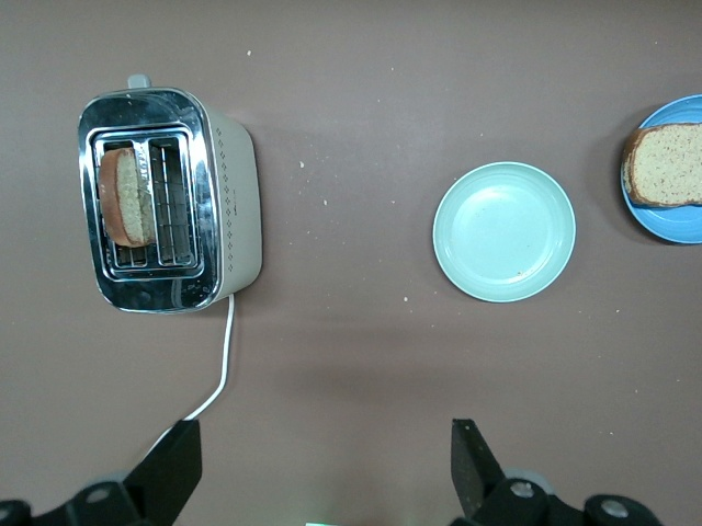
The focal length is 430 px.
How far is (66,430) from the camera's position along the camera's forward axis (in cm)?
70.7

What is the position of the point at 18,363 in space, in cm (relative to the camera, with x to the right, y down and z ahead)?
(-55.7, 15.9, 69.7)

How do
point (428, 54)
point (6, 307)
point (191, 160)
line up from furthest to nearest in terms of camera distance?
point (6, 307) → point (428, 54) → point (191, 160)

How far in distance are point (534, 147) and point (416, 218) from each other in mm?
195

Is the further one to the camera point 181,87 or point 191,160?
point 181,87

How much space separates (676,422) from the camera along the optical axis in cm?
63.6

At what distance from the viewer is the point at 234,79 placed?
617 mm

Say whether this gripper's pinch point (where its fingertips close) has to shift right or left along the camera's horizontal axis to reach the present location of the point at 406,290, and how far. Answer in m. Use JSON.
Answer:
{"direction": "right", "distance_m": 0.088}

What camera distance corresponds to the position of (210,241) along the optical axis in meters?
0.466

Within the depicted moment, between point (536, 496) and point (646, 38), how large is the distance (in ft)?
2.285

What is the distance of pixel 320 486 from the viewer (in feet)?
2.257

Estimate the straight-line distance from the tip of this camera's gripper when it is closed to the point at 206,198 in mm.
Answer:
357

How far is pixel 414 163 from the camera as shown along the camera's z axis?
2.019 ft

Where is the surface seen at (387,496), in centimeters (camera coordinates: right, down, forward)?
(5.3, 37.1, 68.3)

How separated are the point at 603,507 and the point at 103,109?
0.533m

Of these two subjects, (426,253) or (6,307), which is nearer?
(426,253)

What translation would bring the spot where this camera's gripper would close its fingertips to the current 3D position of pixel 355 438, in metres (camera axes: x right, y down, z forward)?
(0.012, 0.210, 0.509)

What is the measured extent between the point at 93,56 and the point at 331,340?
55.4cm

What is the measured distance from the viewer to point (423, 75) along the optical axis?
23.60 inches

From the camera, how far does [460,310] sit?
637mm

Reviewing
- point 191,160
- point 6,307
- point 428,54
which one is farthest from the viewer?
point 6,307

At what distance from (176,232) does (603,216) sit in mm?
577

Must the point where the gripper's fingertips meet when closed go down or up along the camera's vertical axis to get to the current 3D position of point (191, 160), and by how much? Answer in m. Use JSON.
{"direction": "up", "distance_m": 0.177}

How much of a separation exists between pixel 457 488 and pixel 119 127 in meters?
0.479

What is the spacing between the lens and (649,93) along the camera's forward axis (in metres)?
0.584

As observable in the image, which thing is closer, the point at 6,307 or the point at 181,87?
the point at 181,87

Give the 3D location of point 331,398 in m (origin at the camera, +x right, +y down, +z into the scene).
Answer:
(-0.036, 0.206, 0.668)
